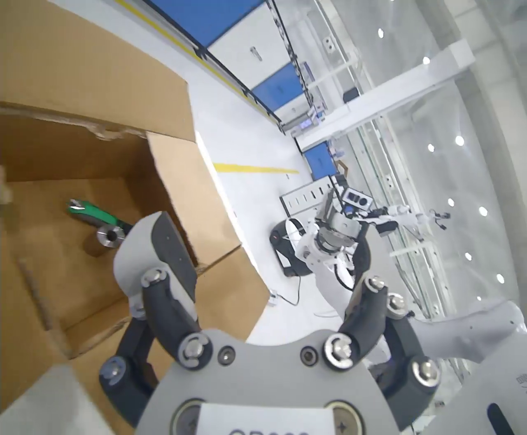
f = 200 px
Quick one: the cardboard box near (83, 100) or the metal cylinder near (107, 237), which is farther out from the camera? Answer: The metal cylinder is more distant.
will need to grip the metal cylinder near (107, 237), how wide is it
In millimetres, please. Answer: Best guess: 36 millimetres.
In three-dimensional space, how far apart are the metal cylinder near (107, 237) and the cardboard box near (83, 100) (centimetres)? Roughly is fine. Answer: I'd say 19 centimetres.
